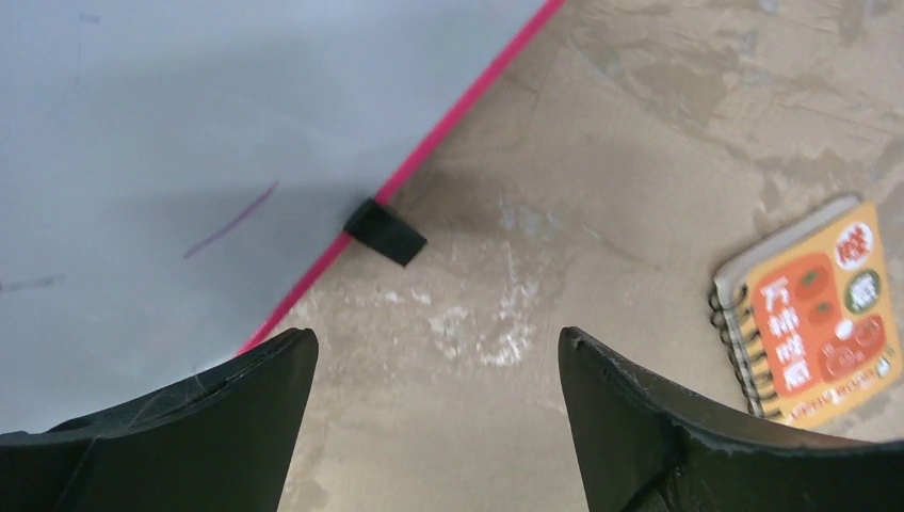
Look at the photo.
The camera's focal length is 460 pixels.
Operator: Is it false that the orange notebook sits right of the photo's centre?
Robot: No
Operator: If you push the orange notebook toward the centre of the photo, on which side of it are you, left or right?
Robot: Right
